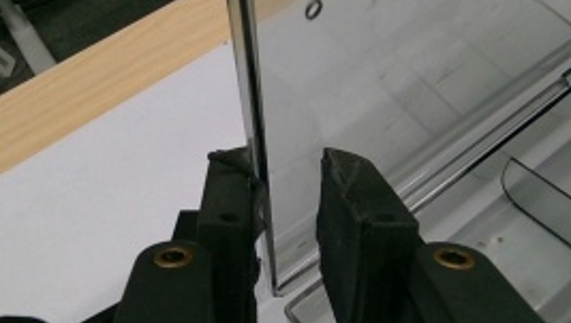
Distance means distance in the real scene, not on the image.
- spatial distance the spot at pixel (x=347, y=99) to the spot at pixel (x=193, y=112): 0.193 m
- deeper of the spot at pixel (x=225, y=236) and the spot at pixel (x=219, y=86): the spot at pixel (x=219, y=86)
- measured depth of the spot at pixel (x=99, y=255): 0.221 m
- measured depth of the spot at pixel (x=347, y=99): 0.094 m
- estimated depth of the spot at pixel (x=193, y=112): 0.275 m
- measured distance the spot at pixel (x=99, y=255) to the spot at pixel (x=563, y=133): 0.239 m
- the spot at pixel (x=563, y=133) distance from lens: 0.241 m
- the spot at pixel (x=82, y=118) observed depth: 0.310 m
